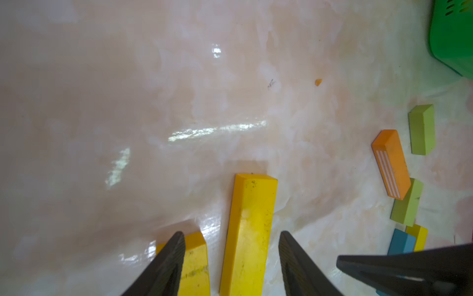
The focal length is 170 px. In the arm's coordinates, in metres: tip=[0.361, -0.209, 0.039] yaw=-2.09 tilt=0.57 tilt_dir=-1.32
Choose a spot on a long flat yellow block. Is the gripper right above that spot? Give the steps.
Long flat yellow block: pixel (249, 230)
Spot straight below the gripper: (217, 216)
Offset right in the picture: about 0.018 m
Offset up in the picture: about -0.007 m
Picture right, in the arm's axes = (cos(yaw), sin(yaw)) = (cos(-2.09), sin(-2.09)) = (-0.496, -0.868)
Picture up, in the arm's axes = (-sin(yaw), cos(yaw)) = (0.868, -0.496)
Move = offset right * picture right + offset up * picture up = 0.018 * (-0.496, -0.868) + (-0.007) * (0.868, -0.496) = (-0.015, -0.012) m
Target = tip + move = (0.361, -0.209) + (-0.015, -0.012) = (0.346, -0.221) m
Distance to move = sqrt((-0.015)^2 + (-0.012)^2) = 0.019 m
Lined up (within 0.02 m)? 0.019 < 0.02, so yes
